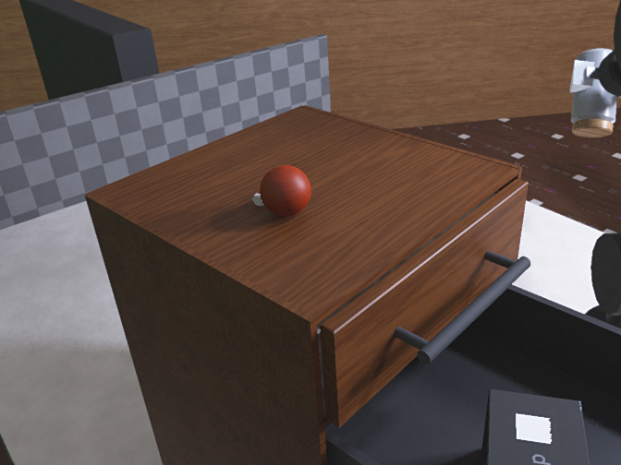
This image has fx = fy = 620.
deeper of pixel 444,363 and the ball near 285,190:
pixel 444,363
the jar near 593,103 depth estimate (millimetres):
929
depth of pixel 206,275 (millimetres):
443
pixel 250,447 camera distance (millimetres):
520
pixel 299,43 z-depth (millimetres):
1555
